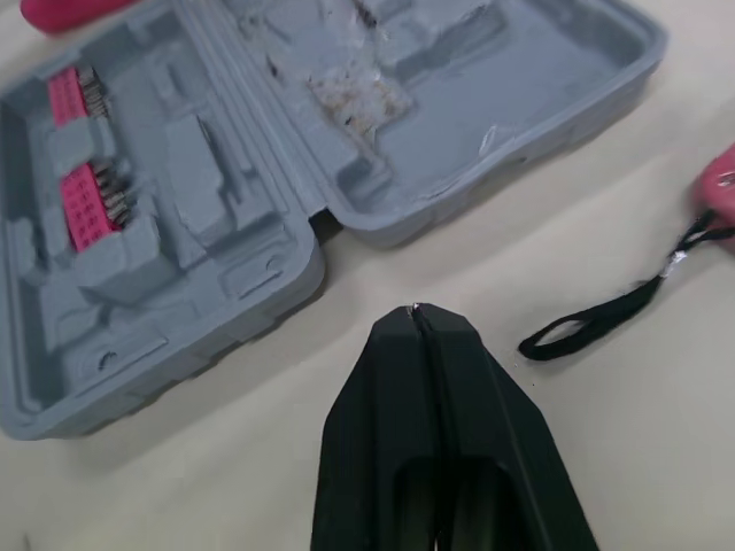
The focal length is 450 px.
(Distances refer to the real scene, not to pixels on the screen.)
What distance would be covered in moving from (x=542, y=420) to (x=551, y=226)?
10.0 centimetres

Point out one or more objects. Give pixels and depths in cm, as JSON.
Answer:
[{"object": "black strap", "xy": [608, 316], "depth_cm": 13.2}]

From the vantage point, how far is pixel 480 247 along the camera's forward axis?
0.153 m

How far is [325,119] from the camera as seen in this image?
0.584 feet

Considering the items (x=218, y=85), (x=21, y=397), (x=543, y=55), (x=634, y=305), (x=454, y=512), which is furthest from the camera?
(x=218, y=85)

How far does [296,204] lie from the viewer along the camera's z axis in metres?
0.158

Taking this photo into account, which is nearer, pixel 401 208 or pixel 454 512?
pixel 454 512

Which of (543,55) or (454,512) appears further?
(543,55)

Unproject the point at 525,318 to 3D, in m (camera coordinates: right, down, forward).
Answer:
(0.047, 0.012, 0.139)

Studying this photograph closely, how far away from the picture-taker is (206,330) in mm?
142

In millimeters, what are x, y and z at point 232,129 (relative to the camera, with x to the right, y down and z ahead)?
(-60, -65, 195)

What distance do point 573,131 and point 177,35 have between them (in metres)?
0.210

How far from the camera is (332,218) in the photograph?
0.567 feet

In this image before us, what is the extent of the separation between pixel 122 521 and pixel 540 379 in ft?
0.456

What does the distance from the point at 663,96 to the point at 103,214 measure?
8.68 inches

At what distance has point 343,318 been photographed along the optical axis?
0.506 feet

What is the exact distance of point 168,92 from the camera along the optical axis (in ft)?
0.751

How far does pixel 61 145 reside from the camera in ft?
0.690
